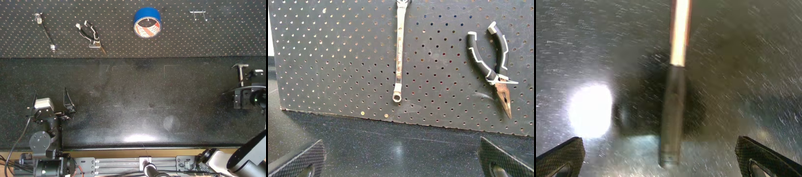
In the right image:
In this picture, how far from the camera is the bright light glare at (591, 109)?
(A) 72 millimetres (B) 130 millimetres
B

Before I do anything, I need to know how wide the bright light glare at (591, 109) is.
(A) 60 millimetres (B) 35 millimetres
B

